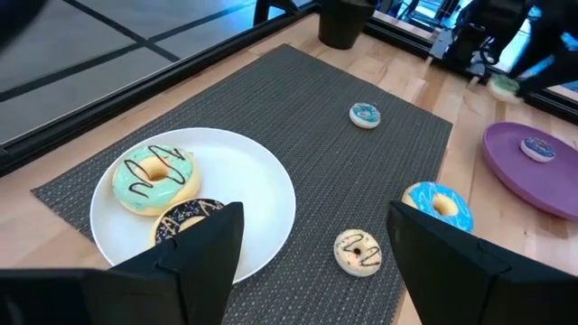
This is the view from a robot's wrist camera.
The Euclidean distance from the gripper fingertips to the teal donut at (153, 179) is twenty-two centimetres.
